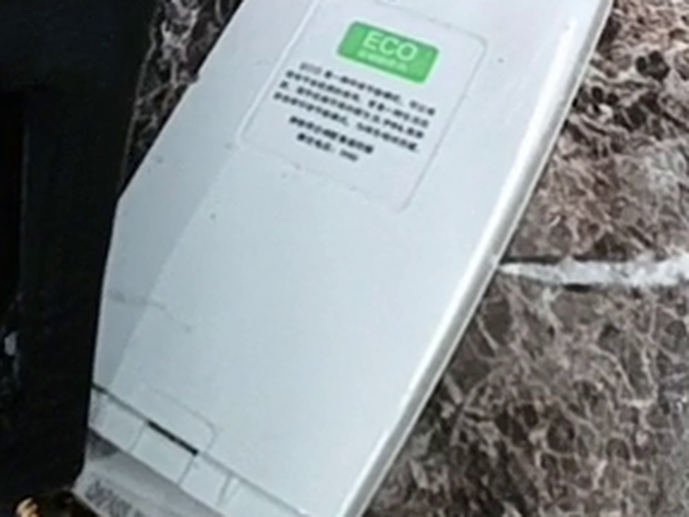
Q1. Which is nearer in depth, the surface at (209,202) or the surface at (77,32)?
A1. surface at (77,32)

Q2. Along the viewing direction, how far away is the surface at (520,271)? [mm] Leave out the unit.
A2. 127

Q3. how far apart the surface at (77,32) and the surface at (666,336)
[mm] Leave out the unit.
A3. 94

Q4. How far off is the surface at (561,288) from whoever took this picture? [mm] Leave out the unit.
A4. 125

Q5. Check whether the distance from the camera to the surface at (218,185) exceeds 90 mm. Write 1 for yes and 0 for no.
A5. 1

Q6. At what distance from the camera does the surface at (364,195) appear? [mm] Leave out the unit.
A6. 117

